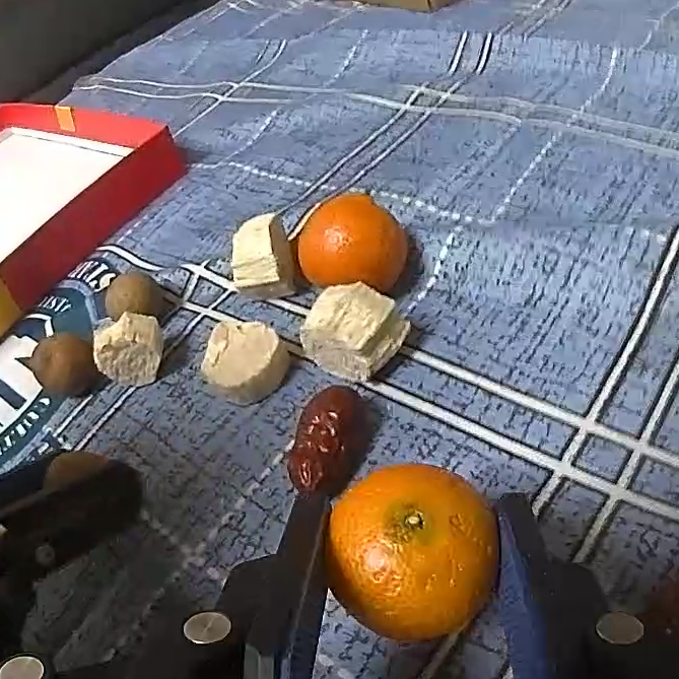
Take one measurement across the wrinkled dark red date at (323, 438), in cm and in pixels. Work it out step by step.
Physical span ≈ 1.8 cm
Endpoints: (296, 430), (362, 450)
Span in the image = √((362 − 296)² + (450 − 430)²) = 69 px
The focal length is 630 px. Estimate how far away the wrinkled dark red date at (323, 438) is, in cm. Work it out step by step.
Depth = focal length × physical span ÷ span in the image = 630 × 1.8 ÷ 69 = 16.4 cm
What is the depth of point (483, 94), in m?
0.29
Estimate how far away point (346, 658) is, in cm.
13.2
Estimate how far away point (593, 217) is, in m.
0.21
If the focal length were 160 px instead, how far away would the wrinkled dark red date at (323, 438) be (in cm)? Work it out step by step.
Depth = focal length × physical span ÷ span in the image = 160 × 1.8 ÷ 69 = 4.2 cm
